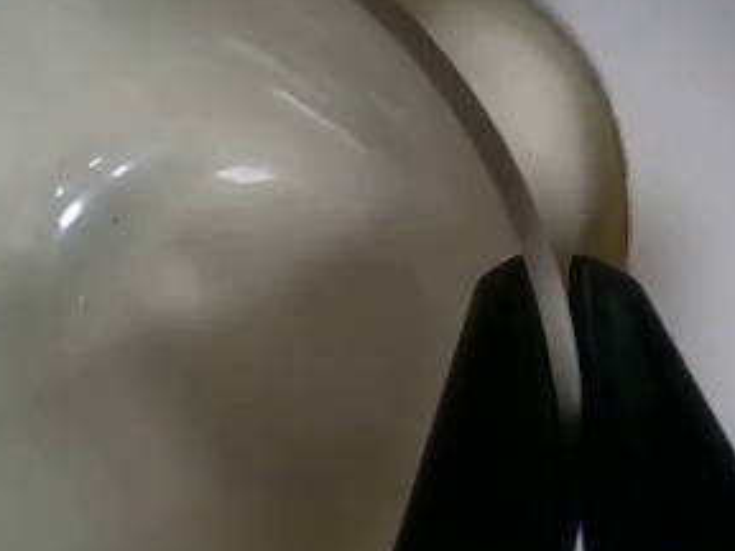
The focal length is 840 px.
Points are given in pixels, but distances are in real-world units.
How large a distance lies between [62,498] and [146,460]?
21mm

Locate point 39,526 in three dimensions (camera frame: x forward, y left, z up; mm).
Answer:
(206, 75, -59)

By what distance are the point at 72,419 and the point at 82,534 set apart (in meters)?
0.03

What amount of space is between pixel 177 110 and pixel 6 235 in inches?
2.06

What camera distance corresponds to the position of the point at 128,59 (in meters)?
0.18

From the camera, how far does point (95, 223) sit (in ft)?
0.68

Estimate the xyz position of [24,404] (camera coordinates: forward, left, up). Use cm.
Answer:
(21.1, 8.0, -3.1)

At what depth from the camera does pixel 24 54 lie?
0.18 m

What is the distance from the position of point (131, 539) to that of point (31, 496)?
2.5 cm

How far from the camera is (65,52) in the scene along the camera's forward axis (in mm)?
180

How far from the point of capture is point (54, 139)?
0.20 m

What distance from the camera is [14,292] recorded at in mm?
209

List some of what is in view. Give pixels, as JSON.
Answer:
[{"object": "smaller bowl", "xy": [572, 103]}]

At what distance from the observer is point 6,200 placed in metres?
0.20

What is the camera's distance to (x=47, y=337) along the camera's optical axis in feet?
0.69
